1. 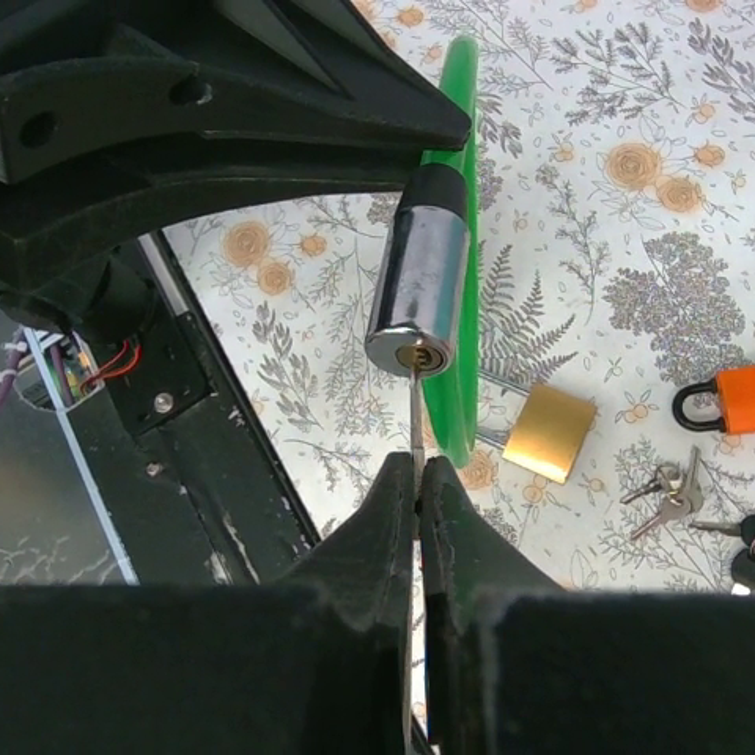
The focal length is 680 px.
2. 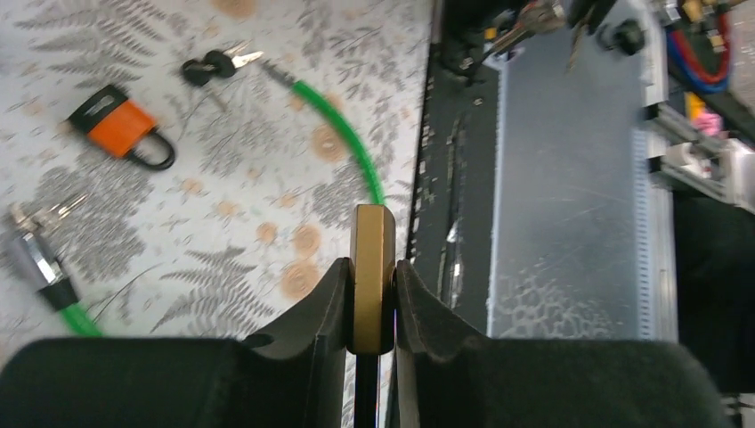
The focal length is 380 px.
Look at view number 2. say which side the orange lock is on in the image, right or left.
Left.
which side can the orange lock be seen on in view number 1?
Right.
